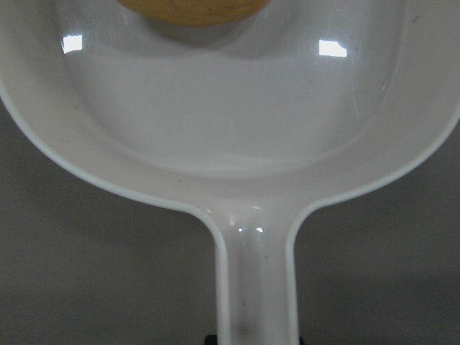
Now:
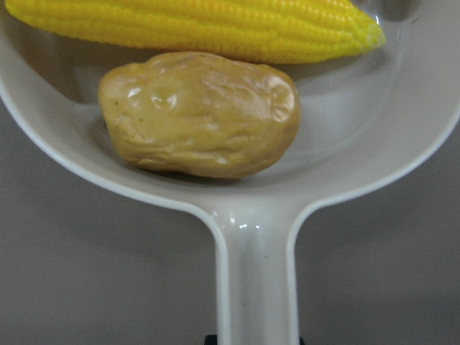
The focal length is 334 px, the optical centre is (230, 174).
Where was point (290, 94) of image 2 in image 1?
moved
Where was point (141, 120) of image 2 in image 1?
moved
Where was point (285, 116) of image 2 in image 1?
moved
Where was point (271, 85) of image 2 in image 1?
moved
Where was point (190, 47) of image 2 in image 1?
moved
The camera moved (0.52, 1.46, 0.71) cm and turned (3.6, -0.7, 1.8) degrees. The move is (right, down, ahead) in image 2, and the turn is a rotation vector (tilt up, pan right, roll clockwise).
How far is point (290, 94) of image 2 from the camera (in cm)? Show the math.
Same point in image 1: it moved, so can't triangulate
Estimated depth ≈ 15.2 cm
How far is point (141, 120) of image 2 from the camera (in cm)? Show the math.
Same point in image 1: it moved, so can't triangulate
Estimated depth ≈ 13.8 cm
